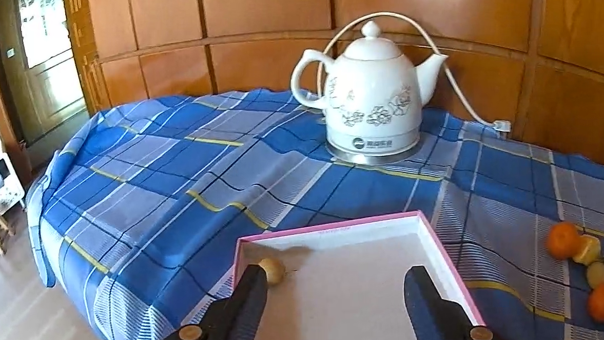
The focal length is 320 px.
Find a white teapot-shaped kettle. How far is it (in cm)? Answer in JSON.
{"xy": [375, 98], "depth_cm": 40.9}
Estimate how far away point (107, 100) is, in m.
1.129
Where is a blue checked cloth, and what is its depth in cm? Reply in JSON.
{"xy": [138, 216], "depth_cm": 38.7}
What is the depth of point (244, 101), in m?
0.721
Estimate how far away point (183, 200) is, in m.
0.385
